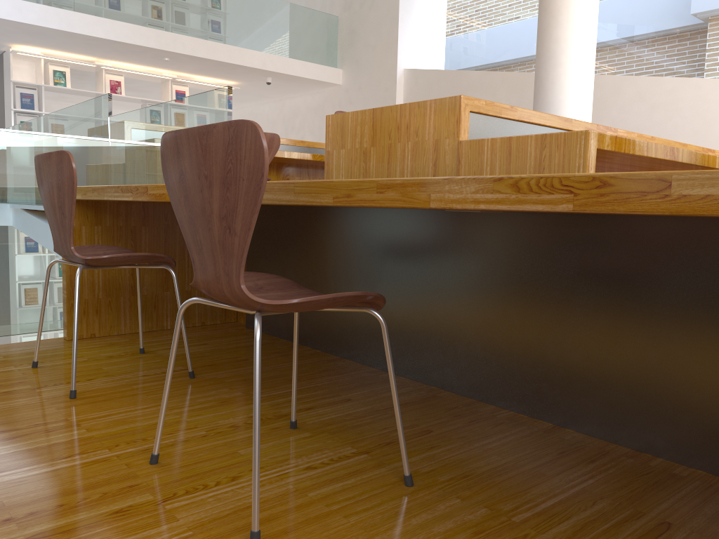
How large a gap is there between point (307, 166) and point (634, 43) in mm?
3595

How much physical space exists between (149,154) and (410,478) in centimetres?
199

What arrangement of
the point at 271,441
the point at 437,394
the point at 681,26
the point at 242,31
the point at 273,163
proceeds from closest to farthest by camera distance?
the point at 271,441, the point at 437,394, the point at 273,163, the point at 681,26, the point at 242,31

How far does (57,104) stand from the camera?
11501mm

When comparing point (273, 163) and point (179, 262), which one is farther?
point (273, 163)

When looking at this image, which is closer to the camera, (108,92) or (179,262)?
(179,262)

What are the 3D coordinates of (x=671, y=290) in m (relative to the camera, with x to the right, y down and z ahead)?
(0.70, 0.05, 1.40)

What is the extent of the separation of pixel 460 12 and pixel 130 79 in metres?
4.82

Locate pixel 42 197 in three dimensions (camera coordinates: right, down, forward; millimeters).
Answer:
(-990, -225, 1944)

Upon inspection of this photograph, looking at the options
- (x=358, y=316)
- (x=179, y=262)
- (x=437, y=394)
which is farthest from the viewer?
(x=179, y=262)

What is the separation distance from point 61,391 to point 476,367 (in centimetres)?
121

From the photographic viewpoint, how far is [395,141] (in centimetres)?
239

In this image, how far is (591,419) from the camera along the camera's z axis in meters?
1.56

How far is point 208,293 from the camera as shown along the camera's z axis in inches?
47.7

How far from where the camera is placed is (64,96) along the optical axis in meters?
10.8

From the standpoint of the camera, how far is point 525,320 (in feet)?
5.58

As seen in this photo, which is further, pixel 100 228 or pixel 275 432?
pixel 100 228

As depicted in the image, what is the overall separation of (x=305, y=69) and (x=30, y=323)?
6.90 meters

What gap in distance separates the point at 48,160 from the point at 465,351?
4.42 ft

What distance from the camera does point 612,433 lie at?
1.52 metres

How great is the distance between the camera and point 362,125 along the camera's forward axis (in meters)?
2.53

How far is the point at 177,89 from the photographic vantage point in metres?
8.77

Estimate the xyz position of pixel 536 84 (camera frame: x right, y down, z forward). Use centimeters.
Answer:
(133, -139, 467)
